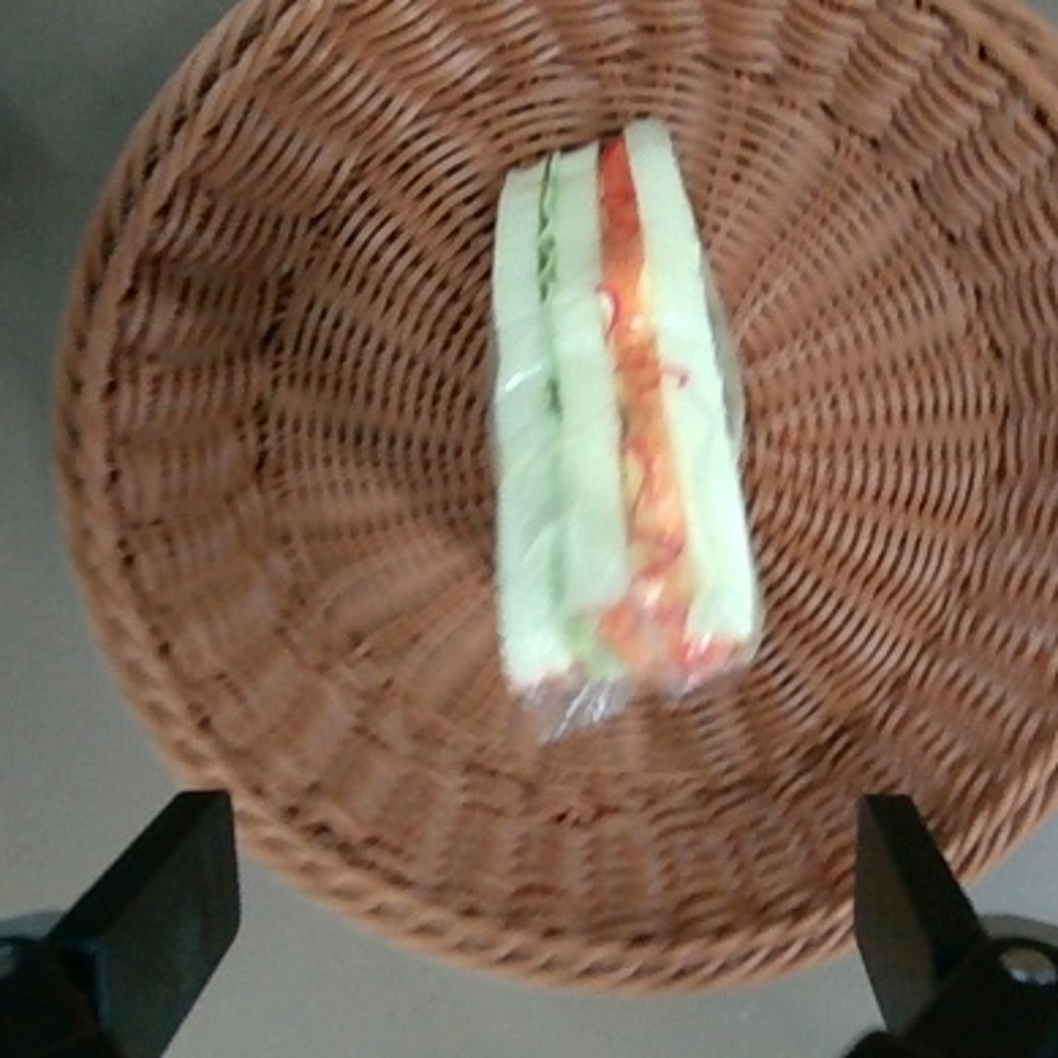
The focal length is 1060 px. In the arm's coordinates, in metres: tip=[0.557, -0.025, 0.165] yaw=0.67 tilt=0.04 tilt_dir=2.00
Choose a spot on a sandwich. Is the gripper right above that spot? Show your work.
Sandwich: pixel (618, 417)
Spot straight below the gripper: (566, 722)
Gap right in the image ≈ 0.010 m
Gap up in the image ≈ 0.056 m
Image right, in the arm's axes = (cos(yaw), sin(yaw)) = (cos(0.67), sin(0.67)) = (0.784, 0.621)
Image up, in the arm's axes = (-sin(yaw), cos(yaw)) = (-0.621, 0.784)
Move = gap right × image right + gap up × image up = 0.010 × (0.784, 0.621) + 0.056 × (-0.621, 0.784) = (-0.027, 0.050) m
Goal = tip + move = (0.557, -0.025) + (-0.027, 0.050) = (0.530, 0.025) m
Length of the move = √((-0.027)² + 0.050²) = 0.057 m
Lined up (within 0.02 m)? 0.057 ≥ 0.02, so no
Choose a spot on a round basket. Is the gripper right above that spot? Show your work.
Round basket: pixel (300, 210)
Spot straight below the gripper: (566, 722)
Gap right in the image ≈ -0.078 m
Gap up in the image ≈ 0.108 m
Image right, in the arm's axes = (cos(yaw), sin(yaw)) = (cos(0.67), sin(0.67)) = (0.784, 0.621)
Image up, in the arm's axes = (-sin(yaw), cos(yaw)) = (-0.621, 0.784)
Move = gap right × image right + gap up × image up = -0.078 × (0.784, 0.621) + 0.108 × (-0.621, 0.784) = (-0.128, 0.036) m
Goal = tip + move = (0.557, -0.025) + (-0.128, 0.036) = (0.429, 0.011) m
Length of the move = √((-0.128)² + 0.036²) = 0.133 m
Lined up (within 0.02 m)? 0.133 ≥ 0.02, so no
